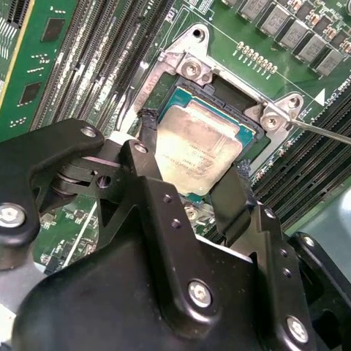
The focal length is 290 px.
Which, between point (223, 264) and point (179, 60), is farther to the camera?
point (179, 60)

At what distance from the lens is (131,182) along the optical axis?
0.314 feet

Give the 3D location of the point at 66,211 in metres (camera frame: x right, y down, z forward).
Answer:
(-0.069, 0.023, 0.183)

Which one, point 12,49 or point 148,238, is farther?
point 12,49

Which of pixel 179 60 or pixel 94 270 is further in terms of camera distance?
pixel 179 60

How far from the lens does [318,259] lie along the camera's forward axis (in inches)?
4.18

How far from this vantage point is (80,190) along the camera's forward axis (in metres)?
0.106

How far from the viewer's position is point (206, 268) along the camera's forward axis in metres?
0.070

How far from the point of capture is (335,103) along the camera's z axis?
142 millimetres

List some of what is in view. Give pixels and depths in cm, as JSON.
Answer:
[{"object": "cpu", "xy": [198, 142], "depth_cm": 14.2}]

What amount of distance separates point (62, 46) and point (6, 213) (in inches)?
3.59

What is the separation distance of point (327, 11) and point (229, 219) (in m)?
0.096

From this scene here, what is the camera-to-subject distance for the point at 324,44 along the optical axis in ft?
0.393

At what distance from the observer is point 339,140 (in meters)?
0.113

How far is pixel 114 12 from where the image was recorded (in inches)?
4.69

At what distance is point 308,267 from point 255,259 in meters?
0.025

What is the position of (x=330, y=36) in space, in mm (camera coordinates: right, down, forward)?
(66, -59, 124)

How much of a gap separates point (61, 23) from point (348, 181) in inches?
6.47
